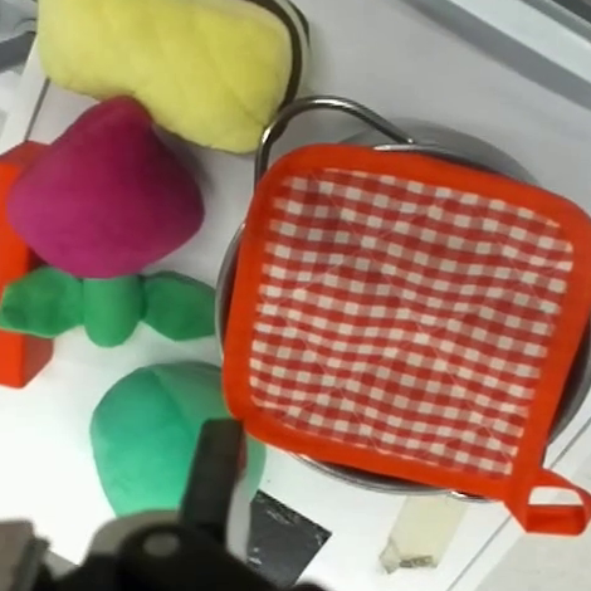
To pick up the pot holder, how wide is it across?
0.107 meters
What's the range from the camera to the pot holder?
0.280 meters
